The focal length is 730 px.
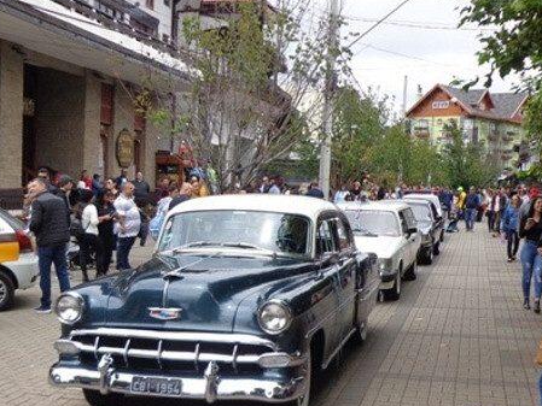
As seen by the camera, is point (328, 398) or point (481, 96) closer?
point (328, 398)

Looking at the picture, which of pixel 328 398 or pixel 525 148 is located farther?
pixel 525 148

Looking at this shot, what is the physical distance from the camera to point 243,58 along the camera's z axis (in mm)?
14589

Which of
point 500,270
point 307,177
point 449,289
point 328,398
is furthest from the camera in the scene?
point 307,177

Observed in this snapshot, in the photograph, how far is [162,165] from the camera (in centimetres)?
3031

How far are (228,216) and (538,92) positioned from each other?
25.6ft

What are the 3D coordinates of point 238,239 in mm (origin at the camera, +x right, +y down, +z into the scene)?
(-303, 334, 6773)

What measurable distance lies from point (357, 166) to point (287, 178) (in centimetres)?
1304

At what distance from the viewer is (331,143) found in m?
21.2

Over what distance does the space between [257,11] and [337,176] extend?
20487 millimetres

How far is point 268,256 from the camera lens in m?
6.55

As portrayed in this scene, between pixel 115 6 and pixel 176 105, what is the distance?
29.8 feet

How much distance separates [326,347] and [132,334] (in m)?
1.77

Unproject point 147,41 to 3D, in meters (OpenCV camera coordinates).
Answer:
(-3.80, -4.99, 22.43)

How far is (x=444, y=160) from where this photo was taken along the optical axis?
5758cm

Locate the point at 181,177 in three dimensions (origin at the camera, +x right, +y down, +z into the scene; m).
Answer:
(-3.77, -1.07, 30.74)

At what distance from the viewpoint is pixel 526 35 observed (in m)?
7.50

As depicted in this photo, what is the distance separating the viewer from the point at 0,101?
19573mm

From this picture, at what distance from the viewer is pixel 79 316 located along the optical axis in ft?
17.9

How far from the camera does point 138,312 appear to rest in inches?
211

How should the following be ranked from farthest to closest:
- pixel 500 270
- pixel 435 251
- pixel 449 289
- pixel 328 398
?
1. pixel 435 251
2. pixel 500 270
3. pixel 449 289
4. pixel 328 398

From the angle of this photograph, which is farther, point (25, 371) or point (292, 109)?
point (292, 109)

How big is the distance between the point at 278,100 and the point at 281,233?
9.03m
